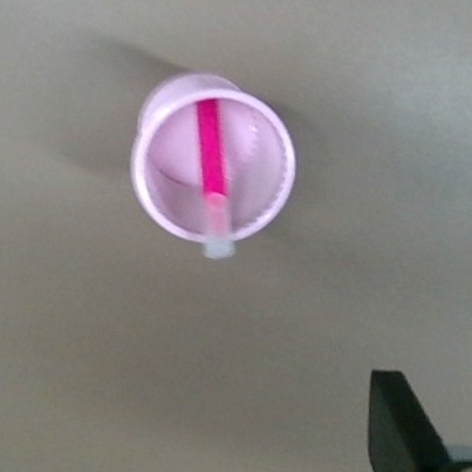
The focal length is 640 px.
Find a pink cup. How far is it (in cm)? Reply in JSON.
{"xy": [262, 153], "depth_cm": 42.5}
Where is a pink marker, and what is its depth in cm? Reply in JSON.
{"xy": [219, 244], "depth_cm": 36.3}
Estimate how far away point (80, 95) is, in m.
0.433
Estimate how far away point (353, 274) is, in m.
0.497
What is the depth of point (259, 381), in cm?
51.2
